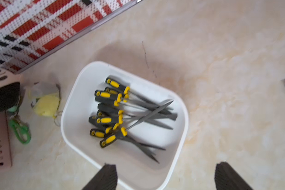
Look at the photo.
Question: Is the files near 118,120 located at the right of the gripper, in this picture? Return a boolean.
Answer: false

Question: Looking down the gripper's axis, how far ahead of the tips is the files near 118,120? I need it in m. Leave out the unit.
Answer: 0.207

